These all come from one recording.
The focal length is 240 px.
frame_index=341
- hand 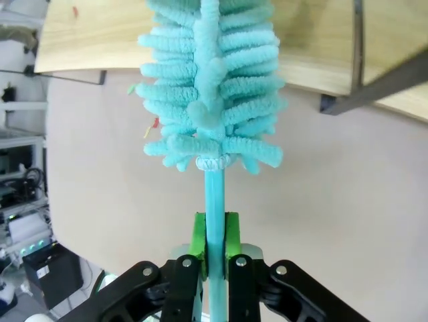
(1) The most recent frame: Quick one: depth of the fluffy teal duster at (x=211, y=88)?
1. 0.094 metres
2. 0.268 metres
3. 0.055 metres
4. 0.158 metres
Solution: 1
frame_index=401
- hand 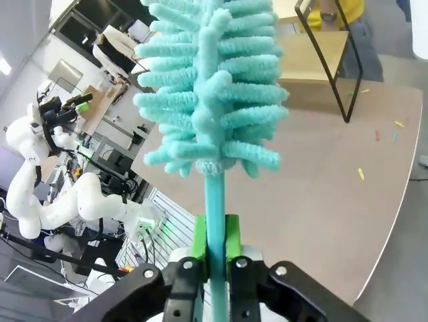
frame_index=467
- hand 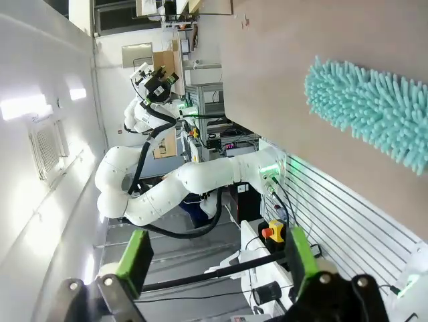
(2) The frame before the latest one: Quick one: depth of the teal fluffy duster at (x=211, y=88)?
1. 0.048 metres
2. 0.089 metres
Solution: 2
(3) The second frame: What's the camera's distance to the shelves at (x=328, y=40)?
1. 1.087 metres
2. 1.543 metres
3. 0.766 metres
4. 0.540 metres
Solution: 4
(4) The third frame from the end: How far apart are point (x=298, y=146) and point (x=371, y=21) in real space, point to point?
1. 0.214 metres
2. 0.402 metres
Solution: 1
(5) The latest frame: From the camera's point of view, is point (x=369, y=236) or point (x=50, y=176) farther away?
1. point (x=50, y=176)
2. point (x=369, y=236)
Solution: 1
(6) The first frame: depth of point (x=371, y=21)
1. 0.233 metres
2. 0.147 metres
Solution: 2
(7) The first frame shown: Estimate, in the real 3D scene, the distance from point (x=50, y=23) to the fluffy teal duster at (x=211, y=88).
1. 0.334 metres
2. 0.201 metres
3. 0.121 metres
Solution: 1
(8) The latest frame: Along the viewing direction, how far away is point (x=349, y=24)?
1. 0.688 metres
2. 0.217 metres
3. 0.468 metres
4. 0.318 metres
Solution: 4
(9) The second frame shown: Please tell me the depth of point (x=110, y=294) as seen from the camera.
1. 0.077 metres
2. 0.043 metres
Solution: 1
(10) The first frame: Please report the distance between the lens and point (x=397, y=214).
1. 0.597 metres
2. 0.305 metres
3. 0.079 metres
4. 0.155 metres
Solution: 2
